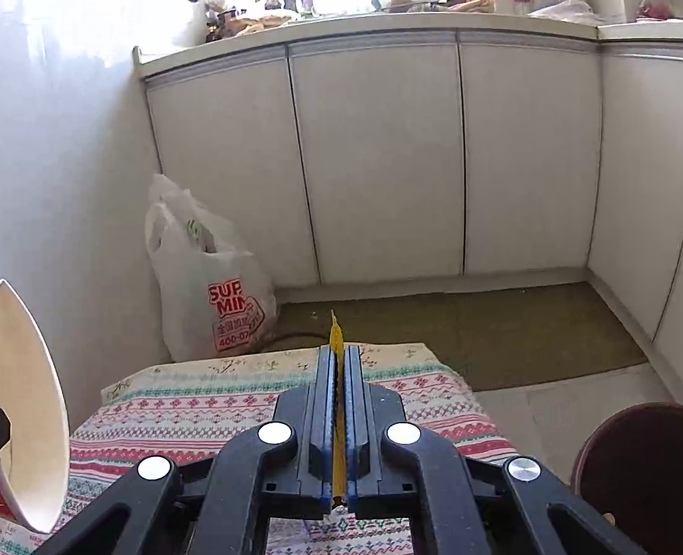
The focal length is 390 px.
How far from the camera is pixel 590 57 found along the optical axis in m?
0.702

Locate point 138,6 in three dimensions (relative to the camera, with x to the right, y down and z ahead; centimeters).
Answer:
(-54.7, -72.0, 73.5)

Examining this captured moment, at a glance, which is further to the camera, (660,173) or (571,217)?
(571,217)

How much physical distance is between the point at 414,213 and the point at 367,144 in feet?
0.691

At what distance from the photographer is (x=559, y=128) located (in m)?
0.807

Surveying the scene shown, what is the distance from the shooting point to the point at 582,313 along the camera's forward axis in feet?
3.040

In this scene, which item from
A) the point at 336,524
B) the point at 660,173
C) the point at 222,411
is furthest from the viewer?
the point at 660,173

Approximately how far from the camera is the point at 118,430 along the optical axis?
44.4cm

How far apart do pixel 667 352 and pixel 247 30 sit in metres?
1.447

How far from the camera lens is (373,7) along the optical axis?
3.810 feet

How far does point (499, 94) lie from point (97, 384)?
3.623ft

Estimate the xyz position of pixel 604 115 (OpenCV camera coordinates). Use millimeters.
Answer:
(684, -413, 765)

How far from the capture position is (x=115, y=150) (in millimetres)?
743

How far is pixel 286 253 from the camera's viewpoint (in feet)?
3.391

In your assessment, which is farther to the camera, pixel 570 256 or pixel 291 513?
pixel 570 256

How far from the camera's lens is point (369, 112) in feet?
2.752

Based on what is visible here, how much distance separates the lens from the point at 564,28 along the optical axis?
0.666 metres

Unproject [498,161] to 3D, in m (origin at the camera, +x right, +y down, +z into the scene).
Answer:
(0.389, -0.285, 0.869)

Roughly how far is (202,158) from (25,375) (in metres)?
0.864

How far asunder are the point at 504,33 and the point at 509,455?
865mm

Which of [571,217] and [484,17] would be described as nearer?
[484,17]

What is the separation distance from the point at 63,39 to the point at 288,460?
87.2 cm

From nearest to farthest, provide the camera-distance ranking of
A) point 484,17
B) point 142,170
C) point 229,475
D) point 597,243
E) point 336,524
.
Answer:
1. point 229,475
2. point 336,524
3. point 484,17
4. point 142,170
5. point 597,243
